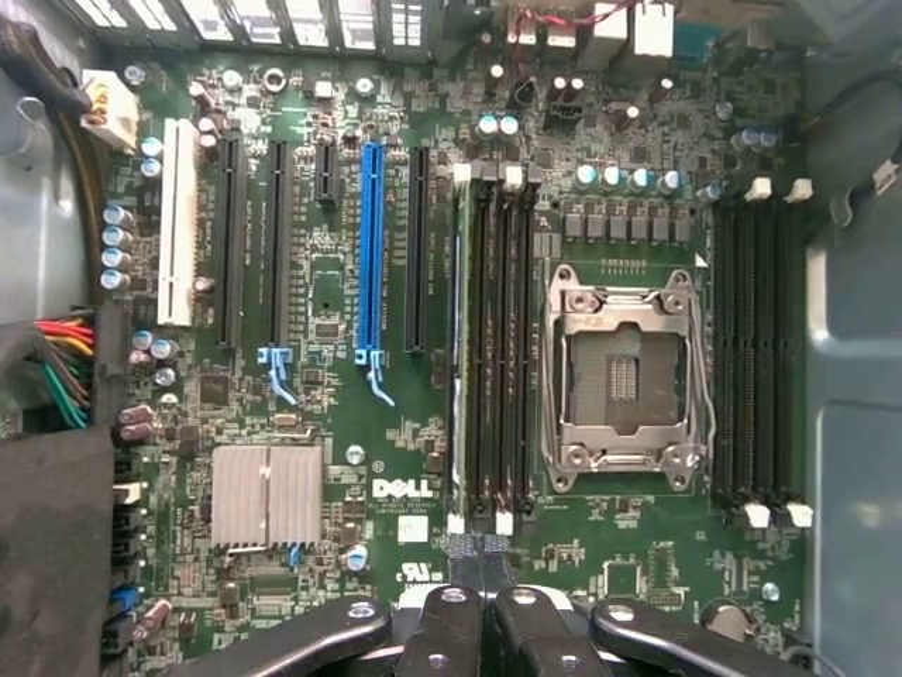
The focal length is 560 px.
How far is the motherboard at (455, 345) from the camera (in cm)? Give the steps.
Actual size ≈ 30.1 cm
Endpoints: (130, 357), (799, 333)
Apparent size = √((799 − 130)² + (357 − 333)²) = 669 px
Depth = focal length × actual size / apparent size = 560 × 30.1 / 669 = 25.2 cm
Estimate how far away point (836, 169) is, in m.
0.249
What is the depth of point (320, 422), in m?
0.244
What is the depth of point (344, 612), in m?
0.084
